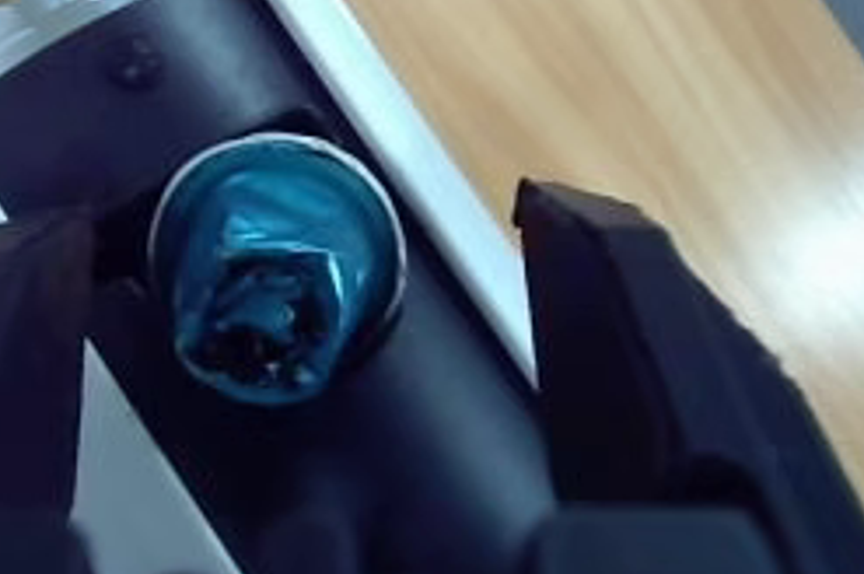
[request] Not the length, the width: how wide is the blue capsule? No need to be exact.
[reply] Approx. 3 cm.
